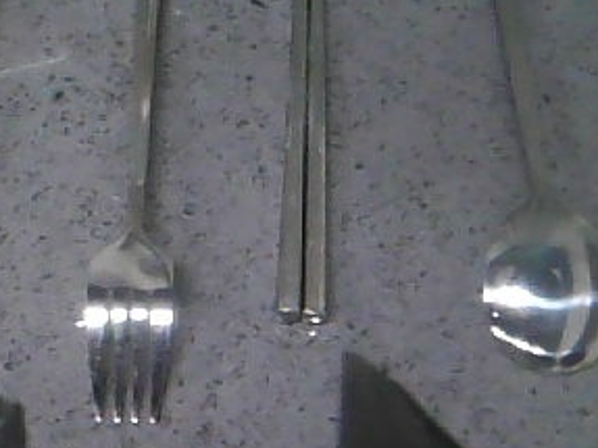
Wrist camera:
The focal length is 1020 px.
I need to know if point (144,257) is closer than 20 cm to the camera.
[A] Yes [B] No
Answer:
B
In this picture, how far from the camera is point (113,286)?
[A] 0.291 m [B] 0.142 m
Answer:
A
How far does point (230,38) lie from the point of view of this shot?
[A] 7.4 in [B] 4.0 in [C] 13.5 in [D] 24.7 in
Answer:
C
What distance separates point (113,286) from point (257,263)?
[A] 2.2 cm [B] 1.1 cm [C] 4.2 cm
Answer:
C
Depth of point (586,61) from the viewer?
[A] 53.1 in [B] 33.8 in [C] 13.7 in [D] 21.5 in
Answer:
C
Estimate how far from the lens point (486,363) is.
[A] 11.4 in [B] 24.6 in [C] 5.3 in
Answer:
A
